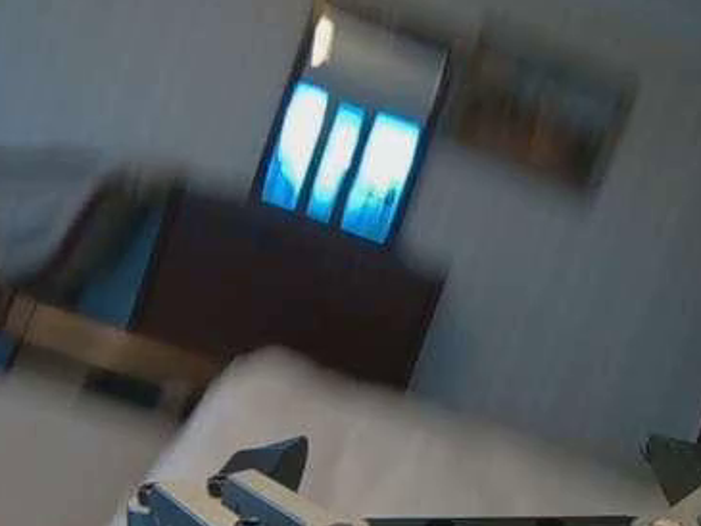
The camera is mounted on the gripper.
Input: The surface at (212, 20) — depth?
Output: 347 centimeters
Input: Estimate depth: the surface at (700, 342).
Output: 357 centimeters
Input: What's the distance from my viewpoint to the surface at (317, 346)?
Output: 311 centimeters
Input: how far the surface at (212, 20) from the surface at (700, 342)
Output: 277 centimeters
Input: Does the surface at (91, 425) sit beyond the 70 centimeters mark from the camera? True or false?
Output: true
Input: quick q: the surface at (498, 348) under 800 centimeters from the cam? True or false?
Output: true
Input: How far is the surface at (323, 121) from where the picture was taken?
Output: 347 centimeters
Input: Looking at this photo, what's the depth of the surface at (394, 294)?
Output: 309 centimeters
